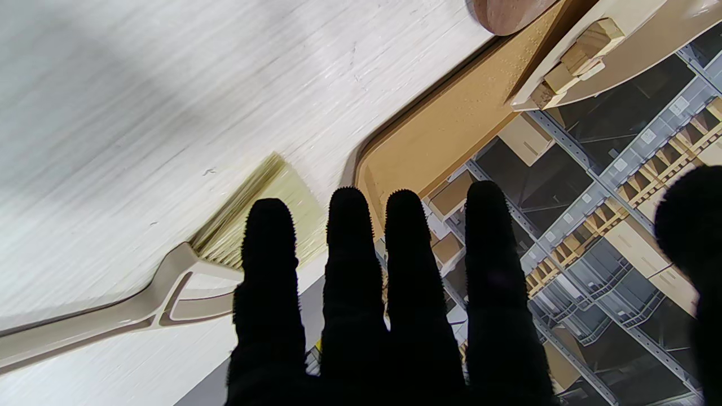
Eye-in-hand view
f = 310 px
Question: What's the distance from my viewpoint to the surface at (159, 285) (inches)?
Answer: 7.2 inches or so.

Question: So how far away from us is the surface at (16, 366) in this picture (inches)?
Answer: About 5.7 inches from the camera.

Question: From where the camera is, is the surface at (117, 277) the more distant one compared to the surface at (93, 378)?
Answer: no

